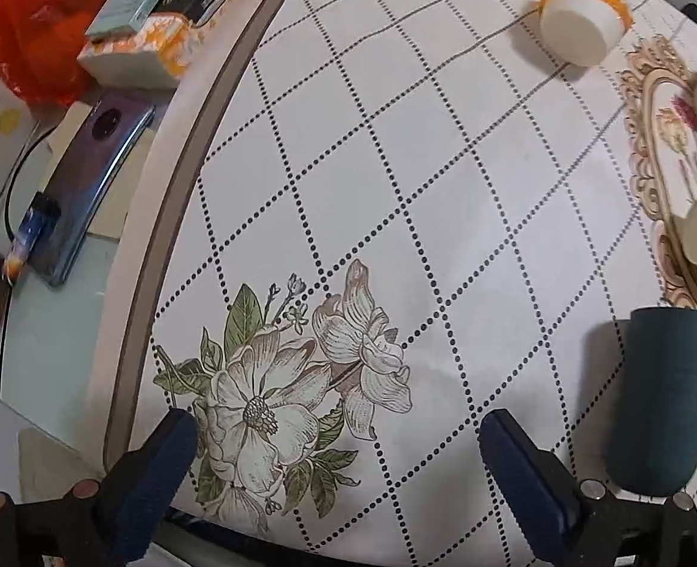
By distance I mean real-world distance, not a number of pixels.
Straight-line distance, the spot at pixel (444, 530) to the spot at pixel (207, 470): 14.5 cm.
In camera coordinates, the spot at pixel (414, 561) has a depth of 17.1 cm.
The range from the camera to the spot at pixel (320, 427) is 19.0 cm.
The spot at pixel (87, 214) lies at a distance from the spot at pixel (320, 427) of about 21.7 cm.
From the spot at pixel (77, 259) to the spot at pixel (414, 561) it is 30.6 cm.
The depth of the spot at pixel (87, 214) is 21.4 cm.
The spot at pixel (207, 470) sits 18.6 cm from the camera.
